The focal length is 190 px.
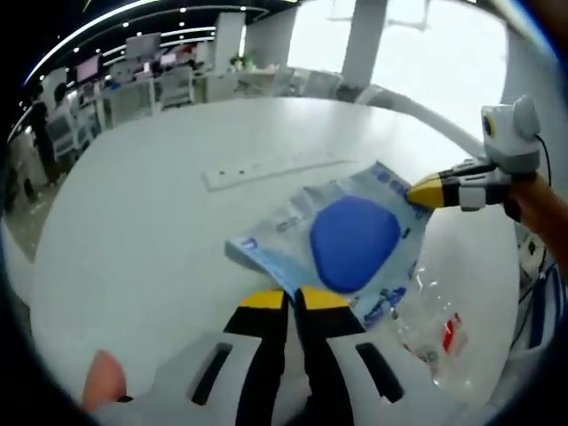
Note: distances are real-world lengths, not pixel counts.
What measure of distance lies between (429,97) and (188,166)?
252.4 cm

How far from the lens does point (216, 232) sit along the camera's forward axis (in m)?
0.21

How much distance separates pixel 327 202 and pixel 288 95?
2.55 meters

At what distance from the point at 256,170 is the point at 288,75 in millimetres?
2506

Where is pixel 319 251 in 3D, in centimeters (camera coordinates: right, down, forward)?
(2.0, 3.2, 13.7)

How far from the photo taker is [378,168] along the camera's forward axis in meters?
0.21

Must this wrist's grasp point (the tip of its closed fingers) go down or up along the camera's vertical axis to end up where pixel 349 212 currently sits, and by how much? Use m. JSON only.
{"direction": "up", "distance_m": 0.047}

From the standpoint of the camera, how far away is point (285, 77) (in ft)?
6.90

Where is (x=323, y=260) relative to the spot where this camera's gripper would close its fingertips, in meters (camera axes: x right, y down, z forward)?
(0.026, -0.013, 0.009)

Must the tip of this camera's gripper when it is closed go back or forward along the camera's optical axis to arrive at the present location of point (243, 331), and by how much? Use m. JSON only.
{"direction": "back", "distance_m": 0.056}

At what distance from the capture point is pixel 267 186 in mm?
288

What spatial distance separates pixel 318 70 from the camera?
1.90 m

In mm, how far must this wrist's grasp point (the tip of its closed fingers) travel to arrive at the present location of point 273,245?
28

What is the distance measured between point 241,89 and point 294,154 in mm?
2780

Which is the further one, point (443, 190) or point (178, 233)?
point (178, 233)

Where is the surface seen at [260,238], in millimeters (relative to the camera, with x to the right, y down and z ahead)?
(-22, 21, 132)

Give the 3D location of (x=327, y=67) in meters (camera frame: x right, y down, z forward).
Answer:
(0.648, -2.515, 2.641)

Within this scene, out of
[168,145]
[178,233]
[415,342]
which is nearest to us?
[415,342]

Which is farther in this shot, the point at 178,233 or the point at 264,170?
the point at 264,170

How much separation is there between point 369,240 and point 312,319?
0.10 meters

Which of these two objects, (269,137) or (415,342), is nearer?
(415,342)

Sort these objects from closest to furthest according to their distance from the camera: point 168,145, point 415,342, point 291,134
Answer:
point 415,342
point 168,145
point 291,134

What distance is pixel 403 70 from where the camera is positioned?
63.69 inches

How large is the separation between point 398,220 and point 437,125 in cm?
228.9

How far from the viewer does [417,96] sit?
1.63m

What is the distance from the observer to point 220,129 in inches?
17.36

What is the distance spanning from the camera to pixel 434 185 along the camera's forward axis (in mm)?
154
